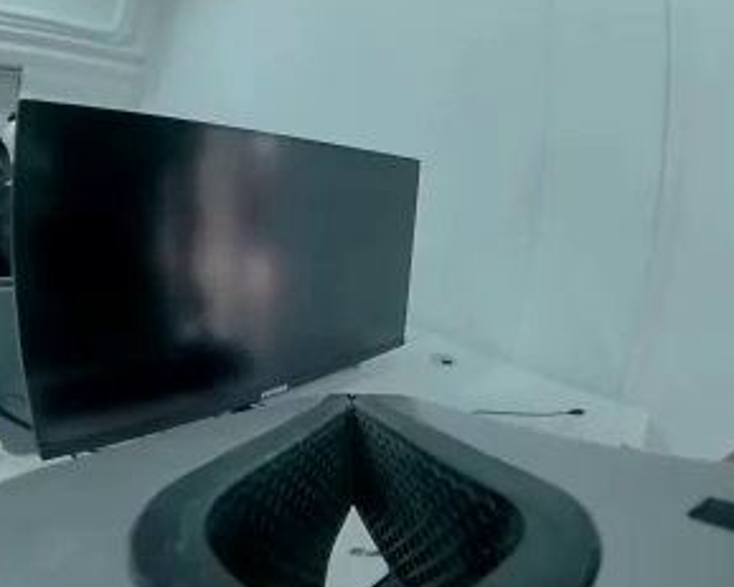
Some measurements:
The surface at column 379, row 318 has a depth from the camera of 70 cm.
In this image, the depth of the surface at column 501, row 468 is roughly 8 cm.
Seen from the camera, the surface at column 560, row 100 lies at a depth of 80 cm.
From where the picture was taken, the surface at column 90, row 153 is about 29 cm away.
Of the surface at column 636, row 69 and the surface at column 179, row 303, the more distant from the viewpoint is the surface at column 636, row 69.
The distance between the lens and the surface at column 628, row 176 is 74 cm.
A string stretched from the surface at column 90, row 153 to the surface at column 628, row 176 would measure 97 cm.
